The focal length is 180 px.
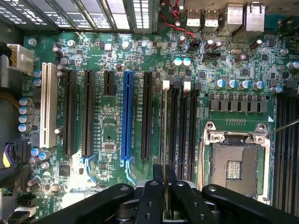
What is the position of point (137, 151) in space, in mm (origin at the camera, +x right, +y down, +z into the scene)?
(-12, 41, 198)

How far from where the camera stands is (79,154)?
19.8 cm

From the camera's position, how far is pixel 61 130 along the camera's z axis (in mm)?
189

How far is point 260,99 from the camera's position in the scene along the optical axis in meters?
0.20

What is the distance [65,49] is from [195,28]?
0.14 m

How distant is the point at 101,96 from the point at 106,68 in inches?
1.22

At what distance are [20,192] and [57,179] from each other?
0.04 metres

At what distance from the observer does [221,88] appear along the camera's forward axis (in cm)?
19.6

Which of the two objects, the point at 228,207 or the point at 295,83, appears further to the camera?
the point at 295,83

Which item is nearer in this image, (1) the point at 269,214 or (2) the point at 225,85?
(1) the point at 269,214

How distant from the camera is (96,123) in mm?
197

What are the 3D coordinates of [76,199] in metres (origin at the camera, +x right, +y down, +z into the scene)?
(-0.078, 0.092, 0.195)

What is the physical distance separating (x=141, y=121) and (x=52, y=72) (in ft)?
0.34

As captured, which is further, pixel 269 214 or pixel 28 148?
pixel 28 148

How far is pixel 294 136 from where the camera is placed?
7.70 inches

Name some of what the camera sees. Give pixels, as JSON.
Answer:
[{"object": "ram", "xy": [164, 140]}]

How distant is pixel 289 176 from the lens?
0.20 m

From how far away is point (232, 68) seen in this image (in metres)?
0.20
